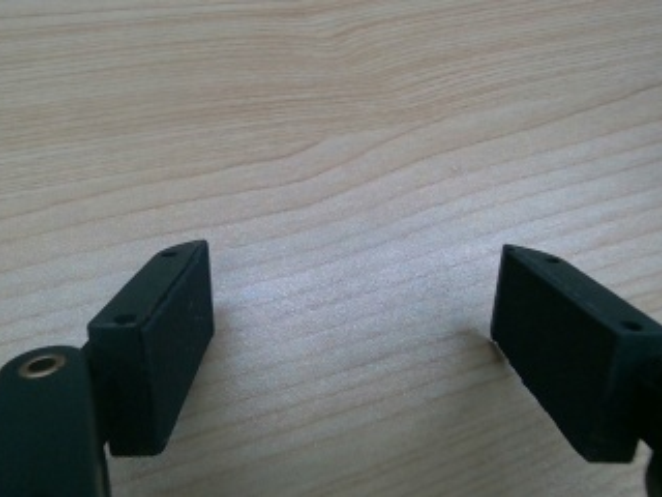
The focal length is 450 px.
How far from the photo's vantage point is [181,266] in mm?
81

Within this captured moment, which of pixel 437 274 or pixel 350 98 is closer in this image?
pixel 437 274

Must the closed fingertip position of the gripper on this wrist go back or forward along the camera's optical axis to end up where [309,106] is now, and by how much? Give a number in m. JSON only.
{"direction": "forward", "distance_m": 0.031}

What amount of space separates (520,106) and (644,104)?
0.142 feet

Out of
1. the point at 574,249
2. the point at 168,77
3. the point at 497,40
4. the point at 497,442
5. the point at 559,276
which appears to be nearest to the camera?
the point at 559,276

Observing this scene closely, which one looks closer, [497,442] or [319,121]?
[497,442]

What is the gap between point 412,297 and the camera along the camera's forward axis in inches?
4.53

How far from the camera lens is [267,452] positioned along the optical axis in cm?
9.5

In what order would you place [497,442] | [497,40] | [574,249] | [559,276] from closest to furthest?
[559,276] < [497,442] < [574,249] < [497,40]

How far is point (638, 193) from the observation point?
13.6 cm

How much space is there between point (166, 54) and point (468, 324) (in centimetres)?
13.1

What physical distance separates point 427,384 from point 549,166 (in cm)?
7.9

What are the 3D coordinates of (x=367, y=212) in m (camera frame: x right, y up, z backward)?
(0.010, 0.010, -0.127)

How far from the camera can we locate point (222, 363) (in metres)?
0.104

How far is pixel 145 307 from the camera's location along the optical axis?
6.8cm

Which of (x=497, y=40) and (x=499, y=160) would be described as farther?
(x=497, y=40)

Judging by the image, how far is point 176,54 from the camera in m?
0.153

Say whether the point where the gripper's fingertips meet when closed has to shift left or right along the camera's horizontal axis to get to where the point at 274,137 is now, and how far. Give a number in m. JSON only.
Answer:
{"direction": "left", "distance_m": 0.022}

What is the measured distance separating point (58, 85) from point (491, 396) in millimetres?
158

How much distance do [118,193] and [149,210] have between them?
0.011 meters

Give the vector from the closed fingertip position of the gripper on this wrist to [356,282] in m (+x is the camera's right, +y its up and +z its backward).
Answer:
(0.002, -0.001, -0.002)

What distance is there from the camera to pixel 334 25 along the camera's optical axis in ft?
0.544

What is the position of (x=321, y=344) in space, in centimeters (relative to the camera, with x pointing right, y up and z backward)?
(-0.2, -2.3, -10.7)

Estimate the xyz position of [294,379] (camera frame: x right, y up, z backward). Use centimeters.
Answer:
(-0.8, -3.0, -10.3)

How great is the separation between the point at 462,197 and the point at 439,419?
0.062m

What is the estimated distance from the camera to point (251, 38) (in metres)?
0.159

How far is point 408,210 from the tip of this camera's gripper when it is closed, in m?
0.029
